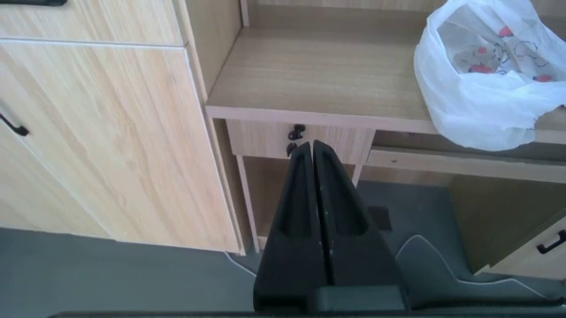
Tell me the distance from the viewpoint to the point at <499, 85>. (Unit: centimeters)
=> 42 centimeters.
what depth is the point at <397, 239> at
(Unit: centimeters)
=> 106 centimeters.
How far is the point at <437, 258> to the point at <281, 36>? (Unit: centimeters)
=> 89 centimeters.
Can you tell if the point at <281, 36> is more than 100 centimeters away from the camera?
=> No.
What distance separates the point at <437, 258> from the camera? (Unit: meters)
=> 1.02 meters.
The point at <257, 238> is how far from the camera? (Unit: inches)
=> 37 inches.
